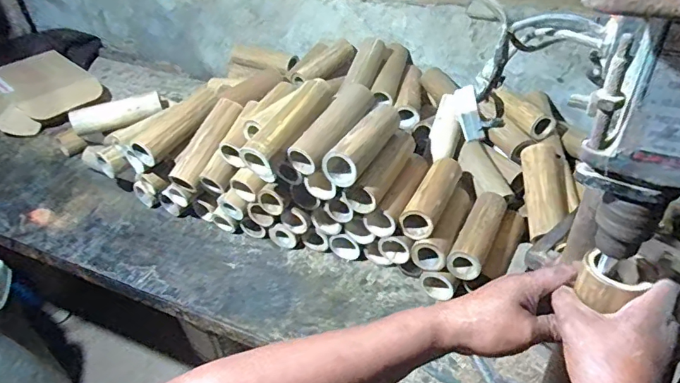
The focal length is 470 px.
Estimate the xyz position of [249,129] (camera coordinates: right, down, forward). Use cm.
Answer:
(-14.2, -9.8, 74.7)

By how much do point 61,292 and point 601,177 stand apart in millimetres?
1462

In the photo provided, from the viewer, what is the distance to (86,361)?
1338 mm

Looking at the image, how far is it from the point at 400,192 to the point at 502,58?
328 millimetres

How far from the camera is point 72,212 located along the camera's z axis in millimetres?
954

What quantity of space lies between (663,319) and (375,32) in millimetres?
886

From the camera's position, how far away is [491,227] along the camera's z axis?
30.01 inches

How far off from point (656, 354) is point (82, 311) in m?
1.482

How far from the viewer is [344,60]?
1.125 meters

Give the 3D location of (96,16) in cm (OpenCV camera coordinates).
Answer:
(-76.1, -54.6, 148.3)

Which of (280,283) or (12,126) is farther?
(12,126)

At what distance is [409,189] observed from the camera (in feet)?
2.559

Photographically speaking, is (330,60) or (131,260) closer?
(131,260)

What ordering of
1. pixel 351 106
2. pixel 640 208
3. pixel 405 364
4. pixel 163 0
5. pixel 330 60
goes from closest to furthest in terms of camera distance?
pixel 640 208, pixel 405 364, pixel 351 106, pixel 330 60, pixel 163 0

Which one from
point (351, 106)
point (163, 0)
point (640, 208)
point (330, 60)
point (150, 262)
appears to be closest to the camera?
point (640, 208)

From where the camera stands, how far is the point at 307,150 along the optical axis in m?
0.697

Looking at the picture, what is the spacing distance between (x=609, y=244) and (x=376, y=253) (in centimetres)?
48.4

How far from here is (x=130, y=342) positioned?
4.609 feet

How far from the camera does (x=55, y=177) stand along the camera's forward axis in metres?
1.055

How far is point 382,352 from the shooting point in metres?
0.410

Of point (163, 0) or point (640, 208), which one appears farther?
point (163, 0)

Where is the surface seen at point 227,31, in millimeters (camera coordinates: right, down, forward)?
(-299, -427, 1266)

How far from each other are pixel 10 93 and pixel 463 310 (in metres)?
1.231
